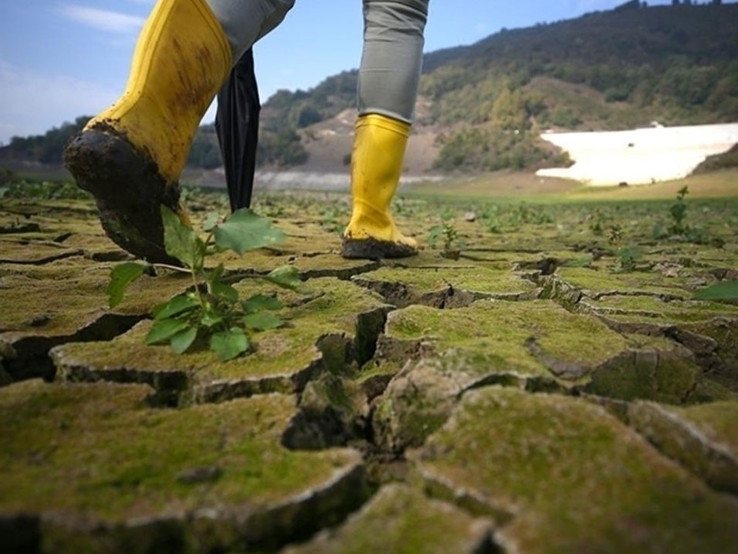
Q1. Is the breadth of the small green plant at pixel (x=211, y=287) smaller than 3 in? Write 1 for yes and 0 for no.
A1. 0

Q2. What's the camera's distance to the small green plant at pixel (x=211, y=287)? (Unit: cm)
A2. 81.1 cm

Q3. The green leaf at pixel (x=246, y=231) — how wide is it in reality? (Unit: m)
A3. 0.046 m

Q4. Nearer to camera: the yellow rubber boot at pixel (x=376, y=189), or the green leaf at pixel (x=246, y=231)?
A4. the green leaf

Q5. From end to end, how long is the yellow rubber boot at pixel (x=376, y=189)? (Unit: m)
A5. 0.277 m

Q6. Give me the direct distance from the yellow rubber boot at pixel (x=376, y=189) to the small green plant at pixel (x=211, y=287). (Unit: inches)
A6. 25.0 in

